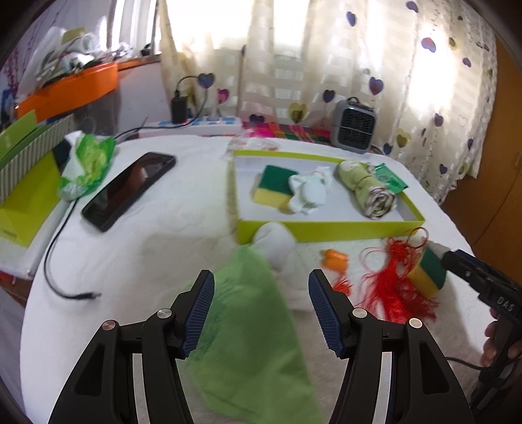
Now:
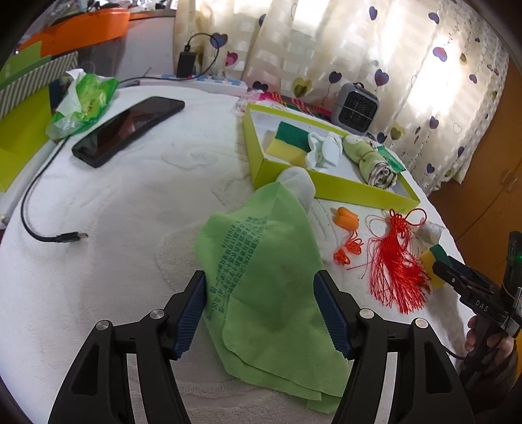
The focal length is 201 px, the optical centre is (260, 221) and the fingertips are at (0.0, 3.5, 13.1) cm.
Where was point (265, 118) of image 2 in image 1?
[254, 161]
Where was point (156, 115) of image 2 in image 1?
[151, 174]
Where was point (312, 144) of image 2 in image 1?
[293, 189]
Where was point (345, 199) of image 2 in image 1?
[336, 238]
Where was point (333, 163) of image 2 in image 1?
[320, 203]
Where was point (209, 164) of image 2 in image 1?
[198, 222]
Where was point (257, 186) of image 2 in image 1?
[240, 241]
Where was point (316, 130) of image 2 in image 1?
[305, 165]
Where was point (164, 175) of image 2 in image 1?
[159, 238]
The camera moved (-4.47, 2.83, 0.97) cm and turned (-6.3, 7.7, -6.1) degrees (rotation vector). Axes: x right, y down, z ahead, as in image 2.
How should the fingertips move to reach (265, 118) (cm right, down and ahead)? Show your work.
Match in image 1: (254, 161)
Lens distortion: small
Corrected for the turn = (254, 161) rotated by (6.3, -7.7, 6.1) degrees = (234, 133)
Shift in x = 234 - 265 = -31 px
Pixels from centre = 234 - 260 = -26 px
Depth = (focal length * move right - pixels from centre * move ahead) / shift = (201 * (-4.47) - (-26) * 0.97) / (-31) = (-898.47 - (-25.22)) / (-31) = -873.25 / (-31) = 28.2 cm
Right of the camera: about 0.7 cm
Down from the camera: about -15.8 cm
From the fingertips = (right, down, depth) - fingertips = (0.7, -15.8, 28.2) - (0.0, 3.5, 13.1) = (0.7, -19.3, 15.1) cm
Between the fingers? no
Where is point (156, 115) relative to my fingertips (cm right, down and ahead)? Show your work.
Match in image 1: (151, 174)
Lens distortion: too large to triangulate
Estimated depth: about 20.9 cm
Right of the camera: about -13.6 cm
Down from the camera: about -13.7 cm
From the fingertips = (right, down, depth) - fingertips = (-13.6, -13.7, 20.9) - (0.0, 3.5, 13.1) = (-13.6, -17.2, 7.8) cm
Between the fingers? no
